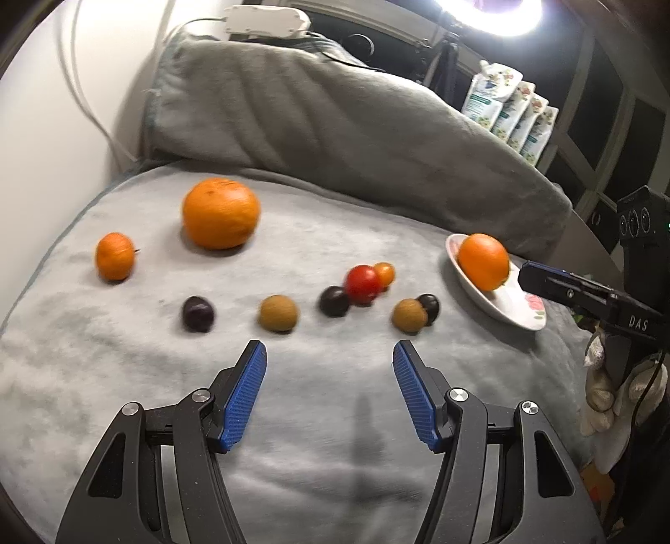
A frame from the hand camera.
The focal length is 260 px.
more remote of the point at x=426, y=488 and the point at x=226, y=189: the point at x=226, y=189
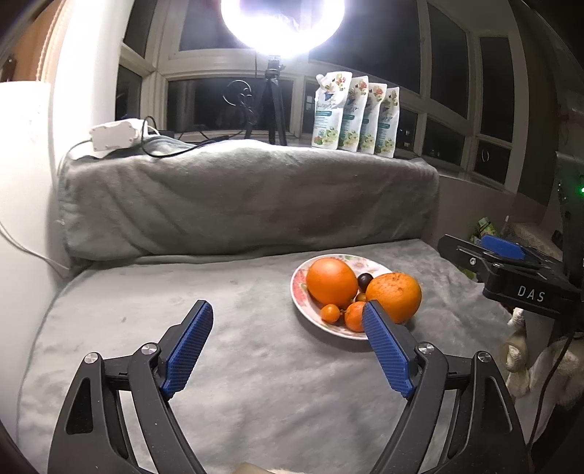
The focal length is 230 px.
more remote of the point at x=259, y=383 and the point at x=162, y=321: the point at x=162, y=321
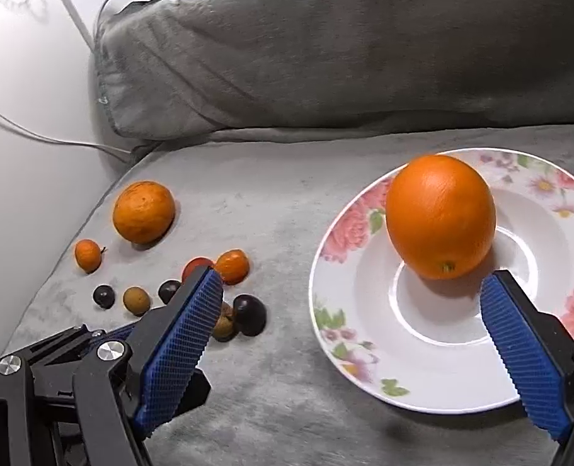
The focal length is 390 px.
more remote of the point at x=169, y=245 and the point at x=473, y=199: the point at x=169, y=245
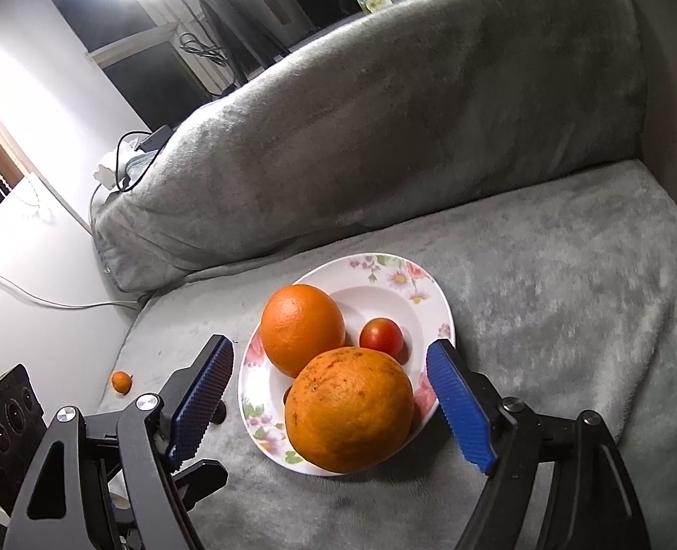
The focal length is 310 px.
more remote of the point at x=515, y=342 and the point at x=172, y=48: the point at x=172, y=48
